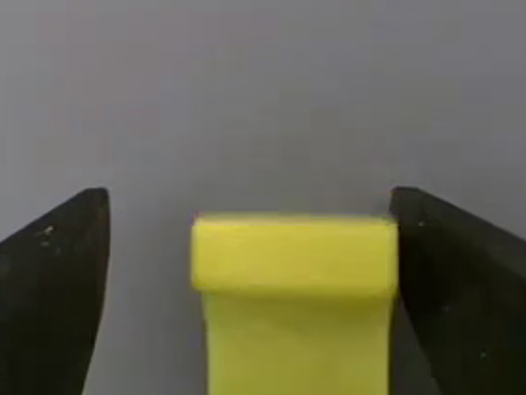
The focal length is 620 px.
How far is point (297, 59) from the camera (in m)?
0.121
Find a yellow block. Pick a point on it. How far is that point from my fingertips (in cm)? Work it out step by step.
Where the fingertips would meet: pixel (250, 225), depth: about 11.0 cm
Yellow block: pixel (293, 323), depth: about 9.6 cm
Ahead = object depth - fingertip depth = 9.6 - 11.0 = -1.4 cm
Right of the fingertips: about 0.6 cm
Down from the fingertips: about 1.3 cm
Total distance = sqrt(ahead^2 + right^2 + down^2) = sqrt((-1.4)^2 + 0.6^2 + 1.3^2) = 2.0 cm
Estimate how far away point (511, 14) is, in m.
0.115
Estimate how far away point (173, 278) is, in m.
0.119
